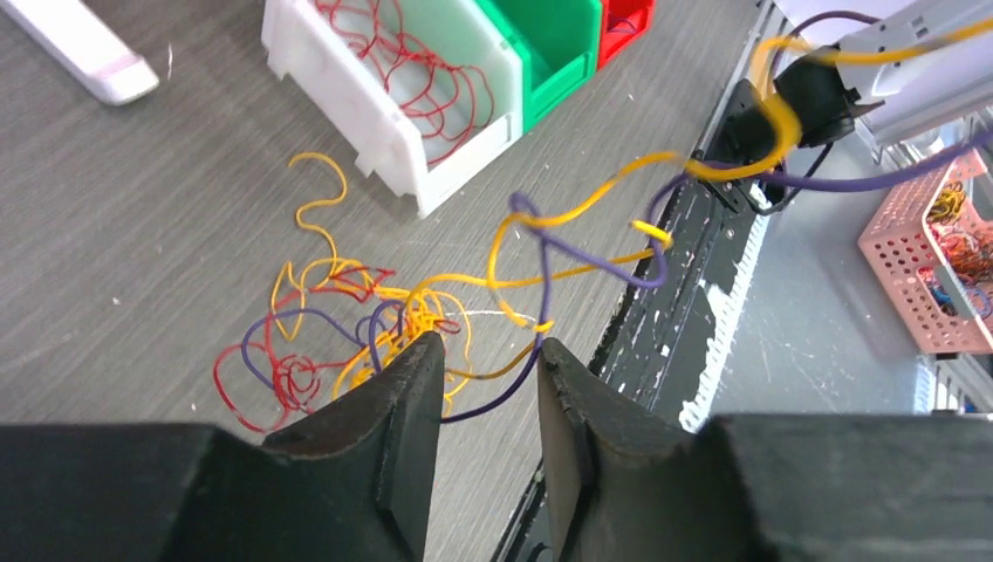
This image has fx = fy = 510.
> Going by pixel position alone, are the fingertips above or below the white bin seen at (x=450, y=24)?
The fingertips appear below the white bin seen at (x=450, y=24) in the 2D image.
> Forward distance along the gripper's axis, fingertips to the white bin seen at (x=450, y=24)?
30.3 cm from the fingertips.
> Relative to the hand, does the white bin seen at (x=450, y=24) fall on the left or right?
That's left.
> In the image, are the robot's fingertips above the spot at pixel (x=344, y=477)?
Yes.
